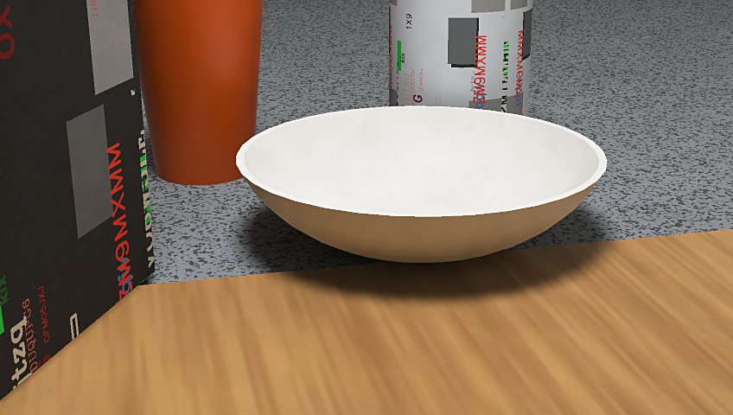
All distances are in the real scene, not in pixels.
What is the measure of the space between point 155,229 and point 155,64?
0.263 feet

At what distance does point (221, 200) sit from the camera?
0.49m

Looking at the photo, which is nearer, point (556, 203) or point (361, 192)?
point (556, 203)

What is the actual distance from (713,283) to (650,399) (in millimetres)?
92

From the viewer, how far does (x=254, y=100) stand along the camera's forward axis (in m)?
0.51

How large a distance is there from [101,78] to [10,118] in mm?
51

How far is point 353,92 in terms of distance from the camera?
67.2cm

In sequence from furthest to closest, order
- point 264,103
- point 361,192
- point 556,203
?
point 264,103, point 361,192, point 556,203

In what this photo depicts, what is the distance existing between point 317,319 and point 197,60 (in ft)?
0.54

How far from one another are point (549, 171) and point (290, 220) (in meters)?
0.12

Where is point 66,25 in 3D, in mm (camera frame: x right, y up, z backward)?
(-91, 55, -332)

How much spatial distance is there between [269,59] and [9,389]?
47.3cm

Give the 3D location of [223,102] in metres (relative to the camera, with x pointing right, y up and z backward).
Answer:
(-0.065, 0.048, -0.494)

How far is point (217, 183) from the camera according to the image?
0.51m

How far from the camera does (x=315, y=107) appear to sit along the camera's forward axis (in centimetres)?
63.9

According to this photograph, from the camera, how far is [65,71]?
13.14 inches

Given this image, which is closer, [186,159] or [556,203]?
[556,203]

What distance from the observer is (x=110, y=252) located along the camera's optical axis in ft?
1.22

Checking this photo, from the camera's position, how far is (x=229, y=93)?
49.4 cm

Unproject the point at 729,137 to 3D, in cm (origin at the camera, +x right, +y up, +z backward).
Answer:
(19.2, 3.7, -57.6)

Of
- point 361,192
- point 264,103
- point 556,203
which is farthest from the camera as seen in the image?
point 264,103

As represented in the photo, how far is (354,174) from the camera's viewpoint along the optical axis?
18.91 inches

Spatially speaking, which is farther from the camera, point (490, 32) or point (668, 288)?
point (490, 32)
